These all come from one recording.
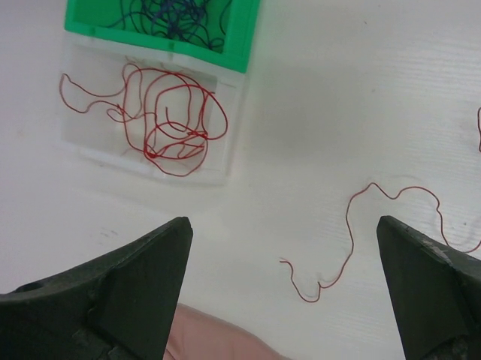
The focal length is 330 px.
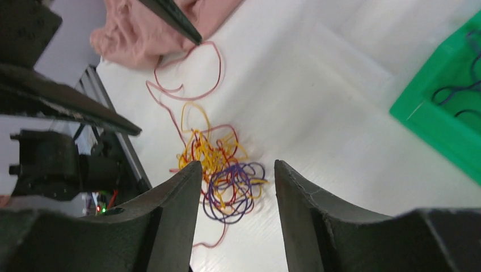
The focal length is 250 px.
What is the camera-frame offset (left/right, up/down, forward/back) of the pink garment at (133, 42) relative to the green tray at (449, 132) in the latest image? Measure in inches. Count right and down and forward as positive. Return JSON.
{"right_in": -13.1, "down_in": -6.4, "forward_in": 10.0}

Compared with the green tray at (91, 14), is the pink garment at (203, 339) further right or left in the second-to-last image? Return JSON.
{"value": "right"}

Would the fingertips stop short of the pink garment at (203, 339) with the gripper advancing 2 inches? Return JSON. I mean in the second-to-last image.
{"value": false}

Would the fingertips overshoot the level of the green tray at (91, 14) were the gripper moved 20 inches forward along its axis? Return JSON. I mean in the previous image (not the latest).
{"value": true}

